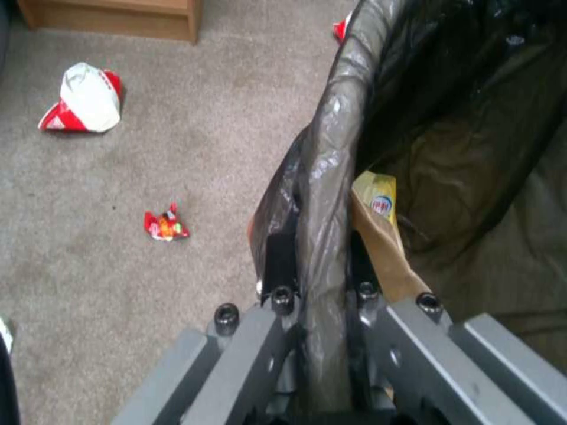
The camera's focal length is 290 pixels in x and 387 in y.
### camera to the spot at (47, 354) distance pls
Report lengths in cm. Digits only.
34.8

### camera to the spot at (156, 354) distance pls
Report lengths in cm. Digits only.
36.6

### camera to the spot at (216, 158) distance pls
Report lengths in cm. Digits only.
52.2

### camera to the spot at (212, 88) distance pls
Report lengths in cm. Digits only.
61.5

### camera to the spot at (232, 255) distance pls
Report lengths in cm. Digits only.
43.3

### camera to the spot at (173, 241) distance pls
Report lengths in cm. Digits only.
43.7

